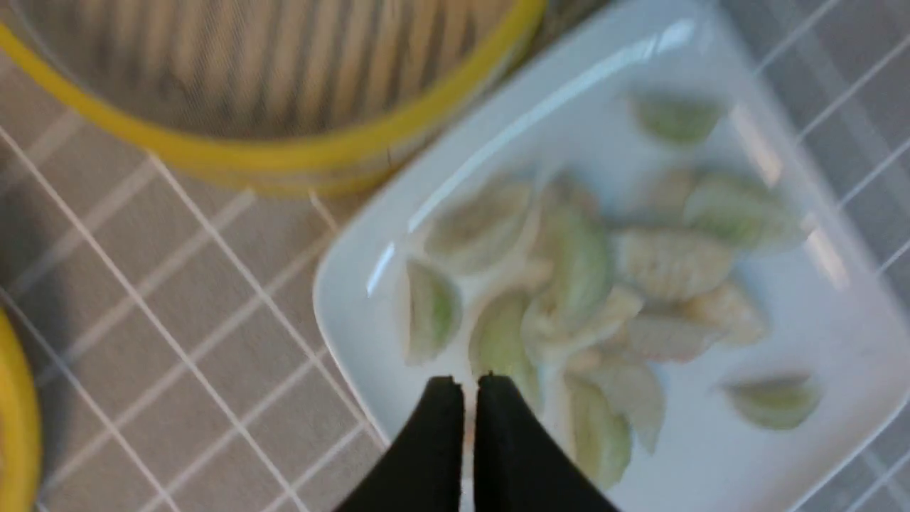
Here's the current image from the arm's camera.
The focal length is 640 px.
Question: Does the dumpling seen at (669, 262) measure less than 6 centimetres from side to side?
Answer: Yes

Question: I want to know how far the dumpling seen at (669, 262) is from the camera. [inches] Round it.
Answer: 12 inches

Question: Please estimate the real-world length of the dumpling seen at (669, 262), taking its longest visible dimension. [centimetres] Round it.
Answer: 5 centimetres

